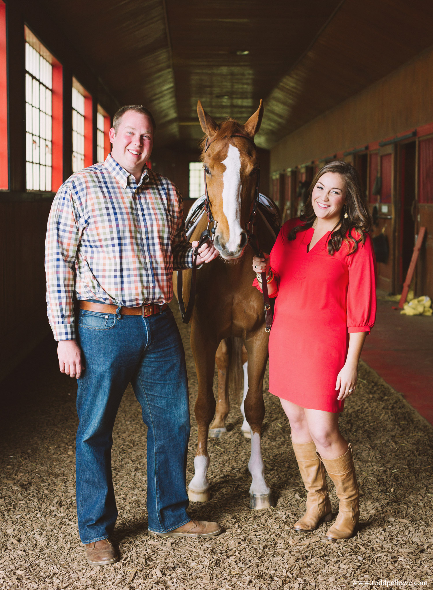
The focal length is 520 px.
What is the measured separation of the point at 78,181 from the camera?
5.94ft

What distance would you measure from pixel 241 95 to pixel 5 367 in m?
12.2

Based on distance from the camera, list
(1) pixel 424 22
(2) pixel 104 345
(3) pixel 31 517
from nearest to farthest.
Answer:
(2) pixel 104 345, (3) pixel 31 517, (1) pixel 424 22

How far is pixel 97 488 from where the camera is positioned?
1.94 metres

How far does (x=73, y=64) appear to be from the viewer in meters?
6.89

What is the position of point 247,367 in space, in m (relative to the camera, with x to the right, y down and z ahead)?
(0.15, 0.36, 2.57)

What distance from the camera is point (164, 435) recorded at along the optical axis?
6.76ft

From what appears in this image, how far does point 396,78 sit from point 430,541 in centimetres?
743

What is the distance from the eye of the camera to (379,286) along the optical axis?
906 centimetres

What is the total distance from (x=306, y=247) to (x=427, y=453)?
1.65 metres

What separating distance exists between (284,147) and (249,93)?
4431 mm

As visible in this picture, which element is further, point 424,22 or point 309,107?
point 309,107

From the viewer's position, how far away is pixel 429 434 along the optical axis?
3184 mm

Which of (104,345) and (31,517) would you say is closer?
(104,345)

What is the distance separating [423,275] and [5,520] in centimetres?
639

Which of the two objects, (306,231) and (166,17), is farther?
(166,17)

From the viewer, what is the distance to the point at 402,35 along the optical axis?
22.1ft

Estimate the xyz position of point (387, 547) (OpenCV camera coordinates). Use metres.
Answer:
(0.68, 1.00, 2.06)

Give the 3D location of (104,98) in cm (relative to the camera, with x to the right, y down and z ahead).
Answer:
(-208, -366, 969)

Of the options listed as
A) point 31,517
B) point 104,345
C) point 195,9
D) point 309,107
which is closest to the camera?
point 104,345

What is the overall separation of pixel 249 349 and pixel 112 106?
9.54 metres

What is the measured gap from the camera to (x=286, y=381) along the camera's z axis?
6.62ft

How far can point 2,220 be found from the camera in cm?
415
